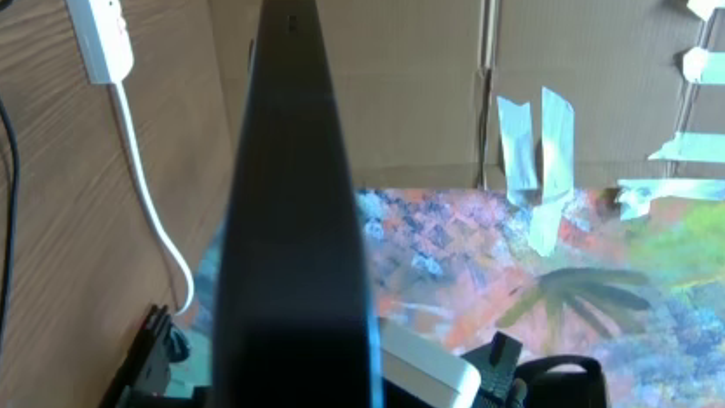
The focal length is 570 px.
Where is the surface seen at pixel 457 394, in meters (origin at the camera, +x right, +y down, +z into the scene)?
(0.029, 0.060, 0.186)

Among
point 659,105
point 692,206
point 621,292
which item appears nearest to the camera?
point 659,105

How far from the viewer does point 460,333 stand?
1260 millimetres

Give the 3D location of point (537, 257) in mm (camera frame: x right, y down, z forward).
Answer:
(336, 102, 1151)

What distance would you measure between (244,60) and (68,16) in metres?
0.465

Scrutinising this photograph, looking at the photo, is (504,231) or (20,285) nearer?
(20,285)

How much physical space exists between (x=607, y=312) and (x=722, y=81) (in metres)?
0.500

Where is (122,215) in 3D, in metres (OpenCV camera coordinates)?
(-0.264, 0.013, 0.598)

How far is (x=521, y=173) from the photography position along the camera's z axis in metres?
1.040

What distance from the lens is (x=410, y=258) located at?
1.157m

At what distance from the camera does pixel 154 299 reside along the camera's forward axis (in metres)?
0.683

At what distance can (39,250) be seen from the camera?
1.477 feet

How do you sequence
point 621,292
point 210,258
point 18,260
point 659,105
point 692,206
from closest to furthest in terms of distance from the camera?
point 18,260 < point 210,258 < point 659,105 < point 692,206 < point 621,292

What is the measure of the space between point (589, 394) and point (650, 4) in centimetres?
80.3

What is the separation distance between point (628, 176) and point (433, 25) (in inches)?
17.61

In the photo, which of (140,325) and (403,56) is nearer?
(140,325)

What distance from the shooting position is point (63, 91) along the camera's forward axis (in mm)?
481

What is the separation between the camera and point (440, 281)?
1187mm

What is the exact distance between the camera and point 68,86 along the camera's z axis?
49.1 cm

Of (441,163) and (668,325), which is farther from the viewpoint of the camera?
(668,325)

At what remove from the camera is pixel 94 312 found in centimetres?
54.1

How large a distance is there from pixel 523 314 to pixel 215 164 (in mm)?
714

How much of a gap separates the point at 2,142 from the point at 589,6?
82.7cm
